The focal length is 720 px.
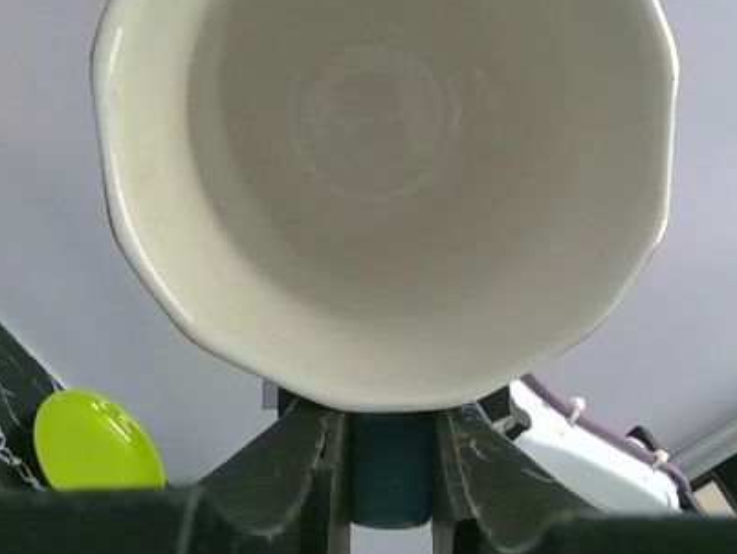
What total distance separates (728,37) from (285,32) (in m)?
0.693

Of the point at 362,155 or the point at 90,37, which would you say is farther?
the point at 90,37

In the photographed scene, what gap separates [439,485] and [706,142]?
0.701m

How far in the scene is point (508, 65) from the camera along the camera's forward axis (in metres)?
0.111

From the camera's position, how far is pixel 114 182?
102 millimetres

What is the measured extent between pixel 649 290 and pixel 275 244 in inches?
27.89

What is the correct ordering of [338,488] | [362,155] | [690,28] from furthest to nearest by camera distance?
[690,28]
[362,155]
[338,488]

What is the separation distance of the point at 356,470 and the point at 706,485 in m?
0.867

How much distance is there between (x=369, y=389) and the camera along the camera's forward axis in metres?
0.112

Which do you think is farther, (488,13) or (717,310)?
(717,310)

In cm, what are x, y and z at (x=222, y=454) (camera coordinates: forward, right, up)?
(82.0, -16.6, -20.2)

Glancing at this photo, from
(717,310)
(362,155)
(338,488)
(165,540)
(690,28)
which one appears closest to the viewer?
(165,540)

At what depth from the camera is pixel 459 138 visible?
11.8 cm

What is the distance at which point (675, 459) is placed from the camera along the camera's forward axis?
31.96 inches

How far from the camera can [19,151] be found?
72.0cm

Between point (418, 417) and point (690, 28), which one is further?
point (690, 28)

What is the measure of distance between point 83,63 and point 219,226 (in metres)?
0.662

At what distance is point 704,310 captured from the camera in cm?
75.9

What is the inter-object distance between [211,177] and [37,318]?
0.724 metres

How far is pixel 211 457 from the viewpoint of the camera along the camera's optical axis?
2.696ft

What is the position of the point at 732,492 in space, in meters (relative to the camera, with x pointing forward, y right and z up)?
(0.893, 0.472, -0.280)

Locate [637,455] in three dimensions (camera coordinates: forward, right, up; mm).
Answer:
(450, 174, -116)

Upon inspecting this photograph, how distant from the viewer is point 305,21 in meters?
0.109
